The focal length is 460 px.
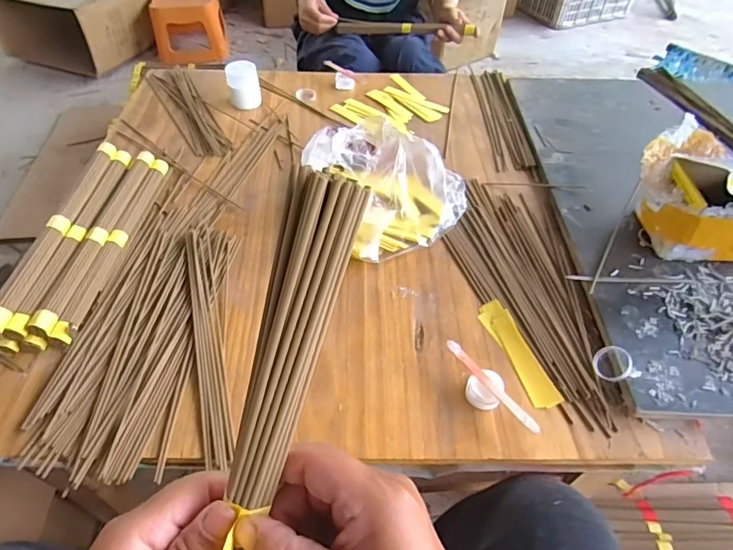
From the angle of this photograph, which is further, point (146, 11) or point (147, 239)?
point (146, 11)

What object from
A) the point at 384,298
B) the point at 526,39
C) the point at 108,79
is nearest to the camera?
the point at 384,298

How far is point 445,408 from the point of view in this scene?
0.482m

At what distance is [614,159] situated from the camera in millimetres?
729

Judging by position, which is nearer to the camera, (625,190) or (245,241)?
(245,241)

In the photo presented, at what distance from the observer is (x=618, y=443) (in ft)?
1.513

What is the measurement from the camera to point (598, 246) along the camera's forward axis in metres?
0.610

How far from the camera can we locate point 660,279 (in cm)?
57.6

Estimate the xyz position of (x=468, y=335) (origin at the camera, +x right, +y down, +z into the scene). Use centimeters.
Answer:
(11.9, 7.1, 53.9)

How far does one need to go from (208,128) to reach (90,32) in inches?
47.08

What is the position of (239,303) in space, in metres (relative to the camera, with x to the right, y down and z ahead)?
(-0.154, 0.035, 0.553)

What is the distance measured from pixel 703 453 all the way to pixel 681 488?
49.9 cm

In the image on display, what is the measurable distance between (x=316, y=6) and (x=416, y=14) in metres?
0.327

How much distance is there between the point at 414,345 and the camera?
20.82 inches

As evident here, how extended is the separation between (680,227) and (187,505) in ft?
2.010

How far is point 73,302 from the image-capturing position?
1.710ft

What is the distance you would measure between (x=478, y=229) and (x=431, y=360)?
224 mm

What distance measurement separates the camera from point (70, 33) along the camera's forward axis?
157.8 cm

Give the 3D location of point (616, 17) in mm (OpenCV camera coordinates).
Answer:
(1176, -1211, 2180)

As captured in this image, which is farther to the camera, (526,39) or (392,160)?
(526,39)

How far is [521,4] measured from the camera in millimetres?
2172

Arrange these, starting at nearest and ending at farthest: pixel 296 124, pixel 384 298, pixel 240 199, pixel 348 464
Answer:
pixel 348 464 → pixel 384 298 → pixel 240 199 → pixel 296 124

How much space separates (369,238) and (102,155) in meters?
0.408
